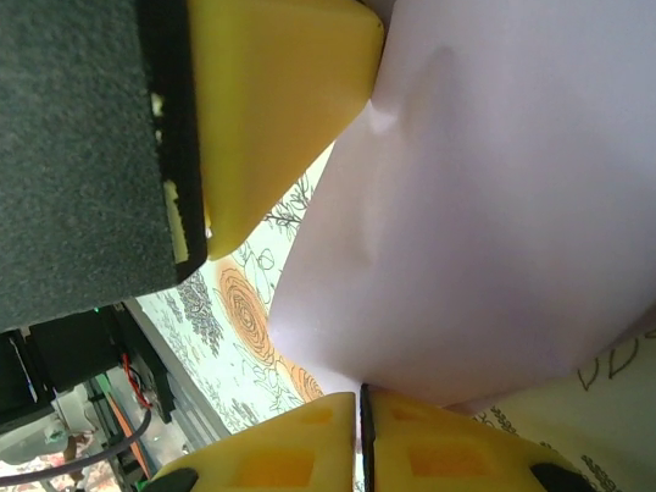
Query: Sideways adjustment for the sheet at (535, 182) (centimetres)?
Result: right 2.3 cm
